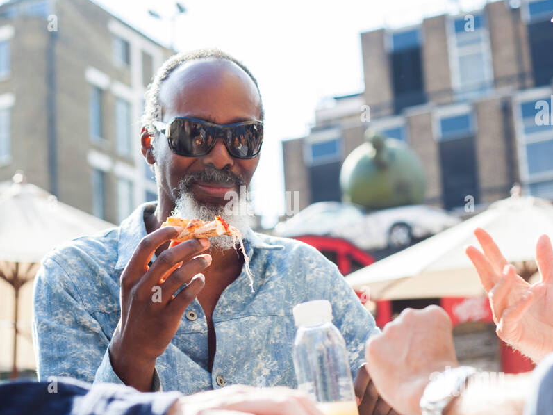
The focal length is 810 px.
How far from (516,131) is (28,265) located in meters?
28.6

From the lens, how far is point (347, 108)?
135 feet

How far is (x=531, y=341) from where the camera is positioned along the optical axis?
2443 mm

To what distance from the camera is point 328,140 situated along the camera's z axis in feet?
122

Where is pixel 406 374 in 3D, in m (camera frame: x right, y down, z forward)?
(0.27, 0.35, 1.68)

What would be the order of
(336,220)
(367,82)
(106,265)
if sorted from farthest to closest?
(367,82) > (336,220) > (106,265)

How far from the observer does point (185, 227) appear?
2968 millimetres

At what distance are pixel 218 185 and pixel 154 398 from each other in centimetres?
209

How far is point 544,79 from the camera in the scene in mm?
34742

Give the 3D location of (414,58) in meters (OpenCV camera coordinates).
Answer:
(6.19, -6.67, 36.85)

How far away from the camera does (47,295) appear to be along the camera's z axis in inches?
110

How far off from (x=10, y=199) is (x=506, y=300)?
7.29 metres

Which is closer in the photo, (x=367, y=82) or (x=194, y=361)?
(x=194, y=361)

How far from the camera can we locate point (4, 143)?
30428 mm

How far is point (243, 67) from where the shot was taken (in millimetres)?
3683

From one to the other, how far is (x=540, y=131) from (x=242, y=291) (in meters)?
32.4

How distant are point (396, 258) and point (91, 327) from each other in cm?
731

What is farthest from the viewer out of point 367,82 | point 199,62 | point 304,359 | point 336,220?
point 367,82

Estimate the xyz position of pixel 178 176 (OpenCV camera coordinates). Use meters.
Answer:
(-0.41, -0.13, 3.39)

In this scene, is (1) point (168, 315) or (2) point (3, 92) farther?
(2) point (3, 92)

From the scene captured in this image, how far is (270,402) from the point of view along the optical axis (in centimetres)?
136

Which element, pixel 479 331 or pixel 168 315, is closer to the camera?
pixel 168 315

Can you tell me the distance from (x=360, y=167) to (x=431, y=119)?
11.4 m
